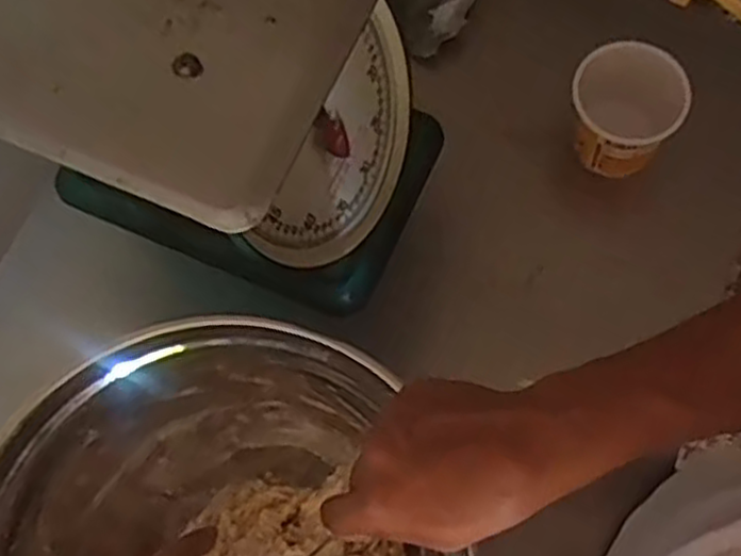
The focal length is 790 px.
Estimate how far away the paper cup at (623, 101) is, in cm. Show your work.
Edge pixels: (624, 40), (624, 177)
Real size: about 12.2 cm
Size in the image = 177 - 40 = 137 px
Depth = focal length * real size / size in the image = 790 * 12.2 / 137 = 70.4 cm
